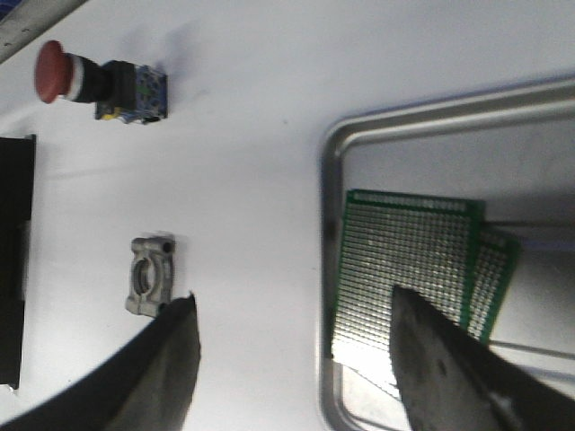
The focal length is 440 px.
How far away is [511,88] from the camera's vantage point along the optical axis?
0.16m

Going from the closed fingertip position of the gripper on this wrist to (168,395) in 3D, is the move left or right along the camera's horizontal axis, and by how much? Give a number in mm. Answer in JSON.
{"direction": "left", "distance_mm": 27}

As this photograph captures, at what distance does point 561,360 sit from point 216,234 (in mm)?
188

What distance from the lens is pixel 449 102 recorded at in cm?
17.4

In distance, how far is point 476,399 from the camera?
6.8 cm

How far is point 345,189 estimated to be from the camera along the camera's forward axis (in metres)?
0.21

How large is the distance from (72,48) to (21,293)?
0.843 ft

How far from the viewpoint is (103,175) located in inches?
14.71

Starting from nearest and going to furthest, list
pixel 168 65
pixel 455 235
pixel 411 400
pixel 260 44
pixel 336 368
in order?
pixel 411 400 → pixel 455 235 → pixel 336 368 → pixel 260 44 → pixel 168 65

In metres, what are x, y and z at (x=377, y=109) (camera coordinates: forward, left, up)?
(0.197, -0.041, 0.042)

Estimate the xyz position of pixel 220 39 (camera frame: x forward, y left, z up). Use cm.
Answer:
(28.2, 4.1, 10.5)

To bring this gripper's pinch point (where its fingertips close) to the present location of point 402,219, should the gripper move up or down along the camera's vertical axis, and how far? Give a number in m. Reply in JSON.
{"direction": "up", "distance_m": 0.026}

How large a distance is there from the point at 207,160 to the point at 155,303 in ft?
0.33

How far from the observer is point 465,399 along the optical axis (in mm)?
72

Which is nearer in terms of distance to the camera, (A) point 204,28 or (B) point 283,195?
(B) point 283,195

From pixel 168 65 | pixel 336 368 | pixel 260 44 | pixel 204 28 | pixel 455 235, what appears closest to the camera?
pixel 455 235

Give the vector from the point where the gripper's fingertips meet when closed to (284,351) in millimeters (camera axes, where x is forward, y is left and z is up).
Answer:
(117, 3, -45)

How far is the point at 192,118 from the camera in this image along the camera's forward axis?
11.71 inches

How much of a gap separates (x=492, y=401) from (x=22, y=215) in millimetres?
510

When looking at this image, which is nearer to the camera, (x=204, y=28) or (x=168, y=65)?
(x=204, y=28)

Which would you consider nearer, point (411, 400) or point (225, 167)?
point (411, 400)

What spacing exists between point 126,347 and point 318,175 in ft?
0.47

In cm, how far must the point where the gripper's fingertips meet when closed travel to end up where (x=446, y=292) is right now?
8.6

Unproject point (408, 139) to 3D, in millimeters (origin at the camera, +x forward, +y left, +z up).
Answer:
(192, -53, 28)

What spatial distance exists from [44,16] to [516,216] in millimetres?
485

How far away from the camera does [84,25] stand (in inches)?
16.13

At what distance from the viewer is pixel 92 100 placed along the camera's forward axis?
29.0 cm
